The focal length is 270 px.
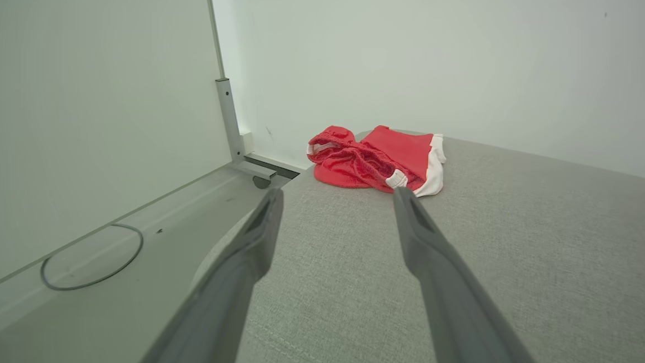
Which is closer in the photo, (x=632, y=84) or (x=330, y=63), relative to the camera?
(x=632, y=84)

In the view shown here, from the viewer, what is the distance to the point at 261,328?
0.231m

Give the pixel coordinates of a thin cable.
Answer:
(141,243)

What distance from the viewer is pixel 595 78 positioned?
1.590 feet

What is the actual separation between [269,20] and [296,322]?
859 mm

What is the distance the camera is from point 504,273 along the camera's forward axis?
233mm

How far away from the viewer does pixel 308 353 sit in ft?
0.685

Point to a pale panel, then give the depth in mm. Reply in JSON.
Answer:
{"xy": [90, 88], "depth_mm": 620}

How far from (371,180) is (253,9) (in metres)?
0.767

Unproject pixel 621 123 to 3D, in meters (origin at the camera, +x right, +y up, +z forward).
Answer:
(0.605, 0.118, 0.486)

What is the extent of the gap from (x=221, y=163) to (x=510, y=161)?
0.888m

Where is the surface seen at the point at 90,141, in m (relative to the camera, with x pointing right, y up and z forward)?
(-0.551, 0.095, 0.642)

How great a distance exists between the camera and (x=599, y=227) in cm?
26.3

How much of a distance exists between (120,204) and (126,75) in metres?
0.337

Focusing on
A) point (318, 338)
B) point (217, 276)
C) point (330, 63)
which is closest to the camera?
point (217, 276)

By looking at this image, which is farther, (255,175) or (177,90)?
(255,175)

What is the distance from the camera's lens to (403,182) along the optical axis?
317 millimetres

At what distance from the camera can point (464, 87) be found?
61.8cm

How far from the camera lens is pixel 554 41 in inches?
19.64
